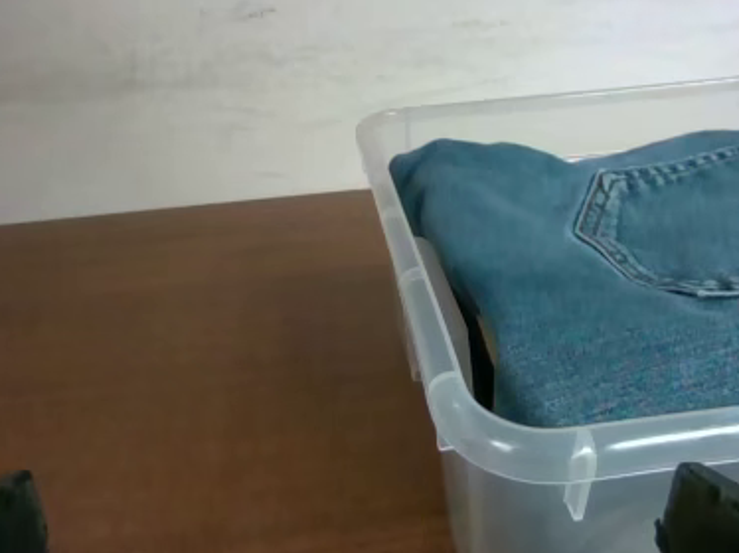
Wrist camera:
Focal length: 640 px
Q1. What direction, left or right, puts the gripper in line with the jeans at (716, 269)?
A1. right

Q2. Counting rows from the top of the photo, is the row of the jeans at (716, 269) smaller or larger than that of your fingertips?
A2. Smaller.

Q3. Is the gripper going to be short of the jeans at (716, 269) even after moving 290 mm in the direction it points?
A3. Nope.

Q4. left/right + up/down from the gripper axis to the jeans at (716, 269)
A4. Right: 139 mm, down: 35 mm.

